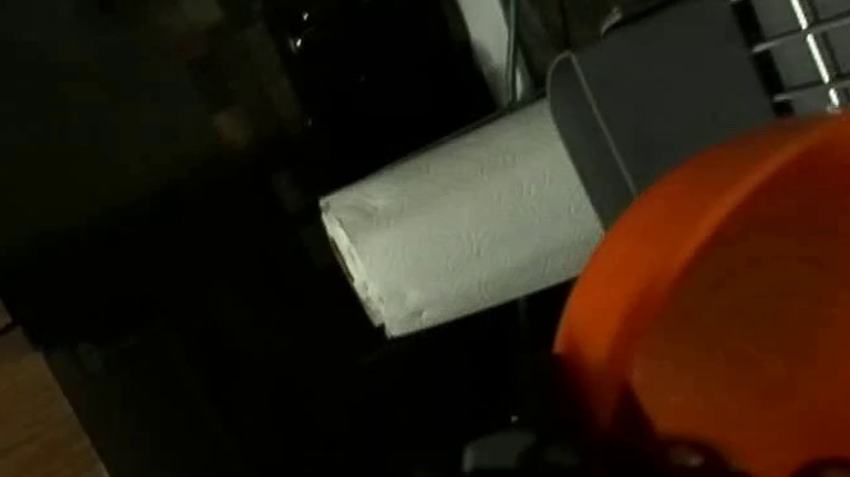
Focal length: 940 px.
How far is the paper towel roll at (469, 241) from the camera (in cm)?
74.4
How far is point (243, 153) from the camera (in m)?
1.640
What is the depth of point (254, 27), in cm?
162.9
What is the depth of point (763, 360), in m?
0.200
